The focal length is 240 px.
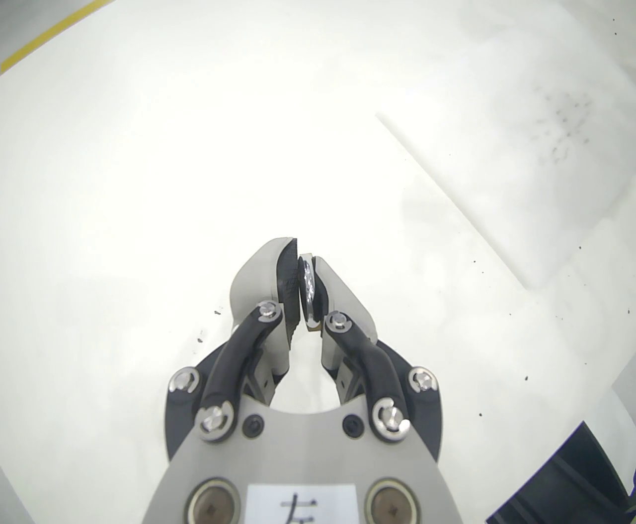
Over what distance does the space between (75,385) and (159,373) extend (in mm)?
68

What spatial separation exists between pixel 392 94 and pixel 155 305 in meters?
0.262

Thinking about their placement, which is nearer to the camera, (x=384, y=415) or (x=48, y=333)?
(x=384, y=415)

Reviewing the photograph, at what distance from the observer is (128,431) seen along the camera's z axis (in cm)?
16.3

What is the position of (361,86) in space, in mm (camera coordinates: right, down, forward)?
(46, -154, 202)

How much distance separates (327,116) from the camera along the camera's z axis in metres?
0.197

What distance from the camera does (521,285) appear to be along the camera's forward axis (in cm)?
18.5

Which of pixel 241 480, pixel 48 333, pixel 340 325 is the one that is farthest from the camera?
pixel 48 333

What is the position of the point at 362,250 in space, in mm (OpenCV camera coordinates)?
(42, -9, 184)

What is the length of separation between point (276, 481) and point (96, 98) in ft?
0.992

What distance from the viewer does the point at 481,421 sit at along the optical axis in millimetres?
173

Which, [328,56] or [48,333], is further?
[328,56]

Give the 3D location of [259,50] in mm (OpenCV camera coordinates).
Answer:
(-45, -190, 204)

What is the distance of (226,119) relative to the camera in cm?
19.4

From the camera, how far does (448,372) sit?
176mm

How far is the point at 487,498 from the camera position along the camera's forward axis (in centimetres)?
16.7

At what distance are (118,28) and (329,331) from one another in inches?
13.50

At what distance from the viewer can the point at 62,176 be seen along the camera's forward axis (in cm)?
18.4

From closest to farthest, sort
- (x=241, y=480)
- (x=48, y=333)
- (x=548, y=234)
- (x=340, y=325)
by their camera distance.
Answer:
(x=241, y=480)
(x=340, y=325)
(x=48, y=333)
(x=548, y=234)

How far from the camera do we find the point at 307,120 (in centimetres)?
19.6

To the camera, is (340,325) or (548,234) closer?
(340,325)

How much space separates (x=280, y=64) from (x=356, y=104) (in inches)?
3.02

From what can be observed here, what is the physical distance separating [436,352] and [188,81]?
305mm
